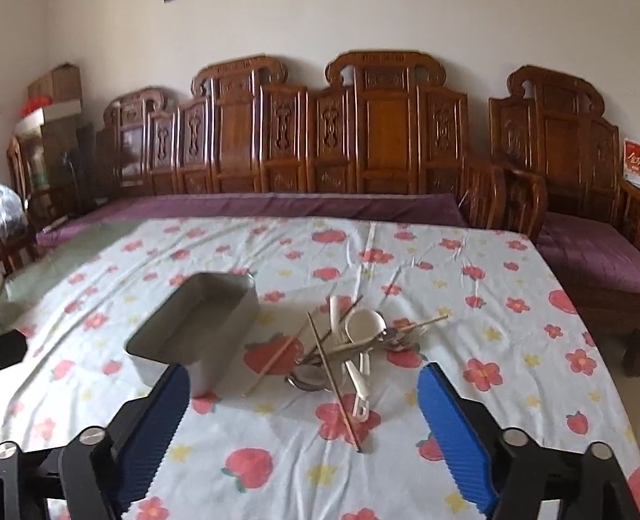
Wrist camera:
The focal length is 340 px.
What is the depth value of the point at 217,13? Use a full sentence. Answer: The range from the camera to the point at 217,13 is 52.2 inches.
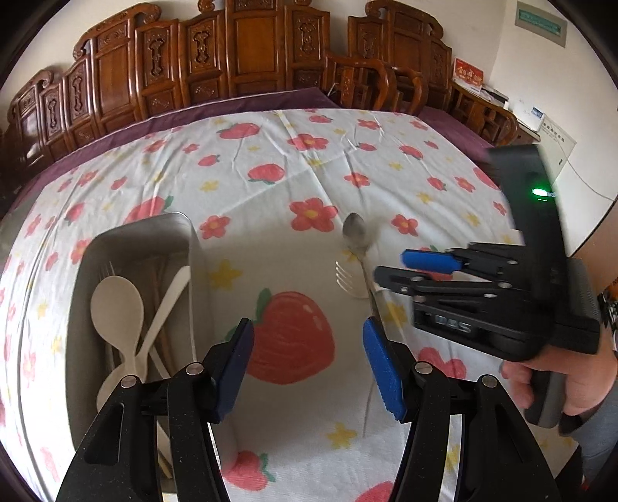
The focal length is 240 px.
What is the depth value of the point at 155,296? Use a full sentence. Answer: The range from the camera to the point at 155,296 is 7.4 inches.
